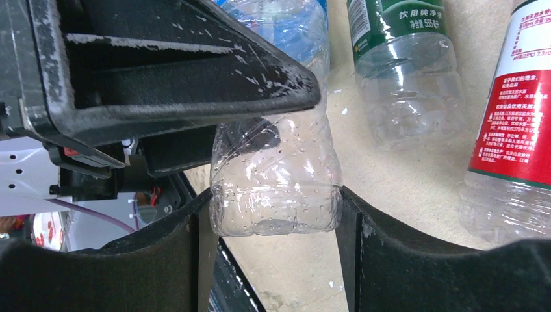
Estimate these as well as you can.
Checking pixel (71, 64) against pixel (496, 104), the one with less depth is pixel (71, 64).
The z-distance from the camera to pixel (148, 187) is forty-seven centimetres.
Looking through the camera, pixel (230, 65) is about ten centimetres away.
